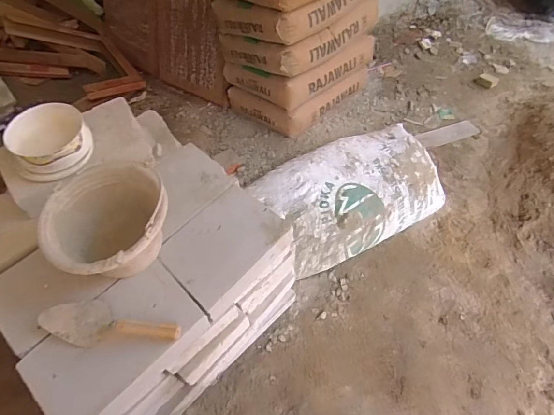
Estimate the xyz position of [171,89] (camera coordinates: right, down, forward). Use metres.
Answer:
(-0.578, -0.650, 2.092)

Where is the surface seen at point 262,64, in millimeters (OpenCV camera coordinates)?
(-56, -547, 1463)

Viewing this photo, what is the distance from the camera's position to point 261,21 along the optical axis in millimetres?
1317

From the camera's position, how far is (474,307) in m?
1.320

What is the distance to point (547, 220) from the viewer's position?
139.2 cm

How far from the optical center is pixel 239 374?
1.205 m

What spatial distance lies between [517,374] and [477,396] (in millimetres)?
159

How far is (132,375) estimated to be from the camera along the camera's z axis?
76.1 cm

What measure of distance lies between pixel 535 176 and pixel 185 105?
1.603 m

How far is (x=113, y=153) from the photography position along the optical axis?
39.39 inches

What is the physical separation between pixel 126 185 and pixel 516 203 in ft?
4.631

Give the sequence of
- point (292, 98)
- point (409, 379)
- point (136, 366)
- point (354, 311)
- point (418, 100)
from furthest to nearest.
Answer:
point (418, 100) > point (292, 98) > point (354, 311) > point (409, 379) > point (136, 366)

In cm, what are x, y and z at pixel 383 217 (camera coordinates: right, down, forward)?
(38.6, 3.8, 138.8)

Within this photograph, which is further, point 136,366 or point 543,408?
point 543,408

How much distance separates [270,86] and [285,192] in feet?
1.454

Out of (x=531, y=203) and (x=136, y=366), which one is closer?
(x=136, y=366)

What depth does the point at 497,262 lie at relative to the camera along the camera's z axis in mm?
1388

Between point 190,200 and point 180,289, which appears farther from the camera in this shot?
point 190,200

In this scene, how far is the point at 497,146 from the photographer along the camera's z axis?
1734 millimetres

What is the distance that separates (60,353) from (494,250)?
1401 millimetres

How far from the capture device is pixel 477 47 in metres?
2.468

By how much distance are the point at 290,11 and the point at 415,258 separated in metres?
0.976

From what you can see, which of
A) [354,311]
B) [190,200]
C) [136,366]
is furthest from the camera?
[354,311]
